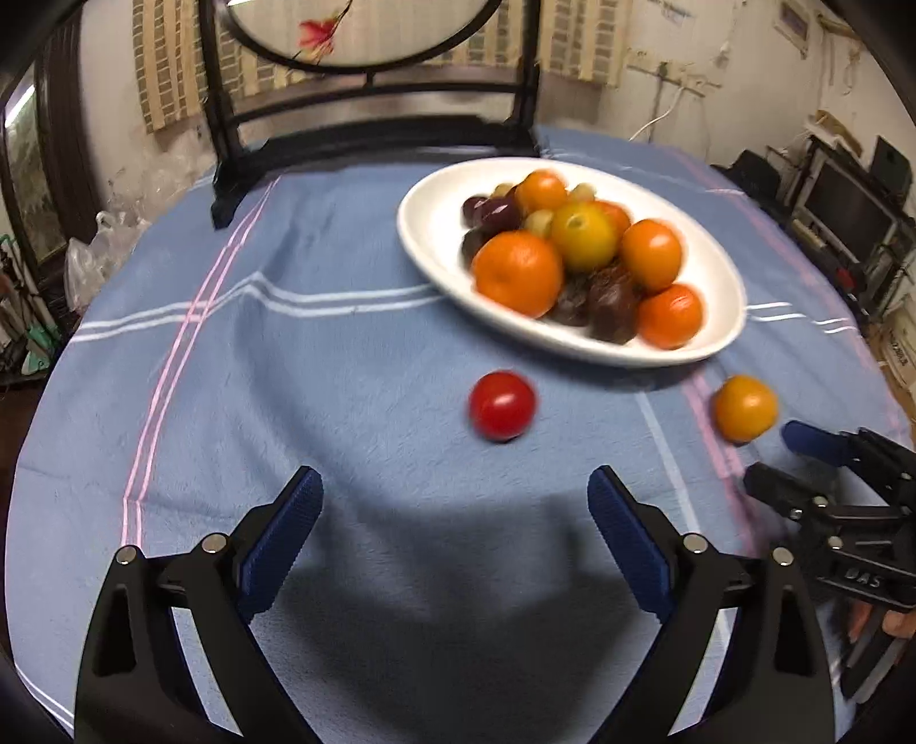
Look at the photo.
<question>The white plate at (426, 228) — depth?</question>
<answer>Its depth is about 22.8 cm.</answer>
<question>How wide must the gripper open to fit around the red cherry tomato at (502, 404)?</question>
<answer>Just about 2.8 cm.</answer>
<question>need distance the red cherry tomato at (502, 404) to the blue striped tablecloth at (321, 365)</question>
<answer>About 9.5 cm, straight-line.</answer>
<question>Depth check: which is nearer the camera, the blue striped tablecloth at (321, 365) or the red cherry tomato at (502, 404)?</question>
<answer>The closer one is the red cherry tomato.</answer>
